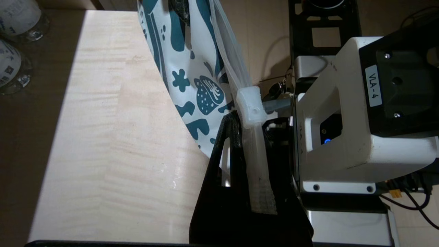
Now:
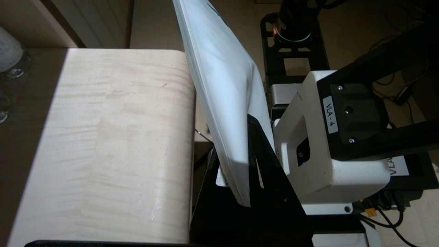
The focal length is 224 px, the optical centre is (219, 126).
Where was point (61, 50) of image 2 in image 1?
[79, 12]
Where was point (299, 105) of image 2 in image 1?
[332, 77]
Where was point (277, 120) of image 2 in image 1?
[301, 94]
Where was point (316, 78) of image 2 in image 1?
[358, 45]
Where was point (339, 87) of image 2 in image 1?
[386, 56]
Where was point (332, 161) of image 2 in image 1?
[371, 137]
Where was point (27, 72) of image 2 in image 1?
[46, 35]
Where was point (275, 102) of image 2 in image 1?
[299, 75]
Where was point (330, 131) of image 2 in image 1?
[371, 104]
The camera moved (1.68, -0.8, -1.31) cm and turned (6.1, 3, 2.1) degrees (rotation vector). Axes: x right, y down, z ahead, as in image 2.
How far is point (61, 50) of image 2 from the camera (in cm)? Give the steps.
In image 1: (79, 12)
Lens distortion: small
Without the rotation = (79, 12) rotated by (-6.1, -3, -2.1) degrees = (65, 43)
Parallax in y = 43 - 50 = -7 px, too small to triangulate
Estimated depth: about 36.4 cm
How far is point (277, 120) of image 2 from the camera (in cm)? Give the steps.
In image 1: (301, 94)
Lens distortion: small
Without the rotation = (301, 94) rotated by (-6.1, -3, -2.1) degrees = (286, 116)
Parallax in x = 286 - 277 = 9 px, too small to triangulate
Estimated depth: about 47.5 cm
